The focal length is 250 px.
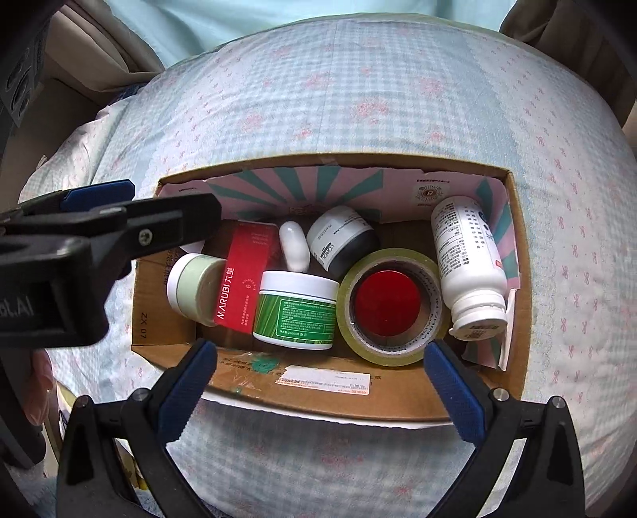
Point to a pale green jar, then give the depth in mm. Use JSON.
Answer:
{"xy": [195, 287], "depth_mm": 194}

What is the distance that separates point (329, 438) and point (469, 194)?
25.6 cm

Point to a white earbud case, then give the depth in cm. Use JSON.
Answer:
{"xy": [294, 247], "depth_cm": 20.0}

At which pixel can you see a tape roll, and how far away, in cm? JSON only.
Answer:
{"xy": [391, 307], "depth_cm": 18.1}

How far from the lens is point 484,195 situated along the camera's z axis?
0.150 meters

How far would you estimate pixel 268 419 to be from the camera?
8.76 inches

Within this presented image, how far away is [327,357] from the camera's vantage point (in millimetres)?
213

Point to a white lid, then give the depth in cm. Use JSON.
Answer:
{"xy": [300, 284], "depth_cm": 18.1}

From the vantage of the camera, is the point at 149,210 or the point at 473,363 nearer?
the point at 149,210

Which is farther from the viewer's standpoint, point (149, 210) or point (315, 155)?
point (315, 155)

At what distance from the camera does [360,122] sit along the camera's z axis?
0.839ft

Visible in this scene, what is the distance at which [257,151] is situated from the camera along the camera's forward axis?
0.284 meters

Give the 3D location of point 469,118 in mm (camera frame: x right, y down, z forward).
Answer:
(195, -198, 221)

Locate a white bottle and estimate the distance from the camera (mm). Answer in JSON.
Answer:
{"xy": [469, 259], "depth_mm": 132}

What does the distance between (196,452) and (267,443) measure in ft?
0.405

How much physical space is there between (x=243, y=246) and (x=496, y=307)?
0.211m

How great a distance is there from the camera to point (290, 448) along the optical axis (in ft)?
0.690

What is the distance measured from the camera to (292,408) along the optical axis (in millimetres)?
130

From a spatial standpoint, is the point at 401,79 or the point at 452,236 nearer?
the point at 452,236

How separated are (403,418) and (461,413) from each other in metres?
0.053

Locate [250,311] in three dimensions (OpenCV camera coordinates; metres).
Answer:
(-0.060, 0.035, 0.210)

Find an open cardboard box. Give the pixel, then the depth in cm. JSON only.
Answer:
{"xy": [330, 395], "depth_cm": 14.4}

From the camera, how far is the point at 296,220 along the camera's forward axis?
25.0 centimetres
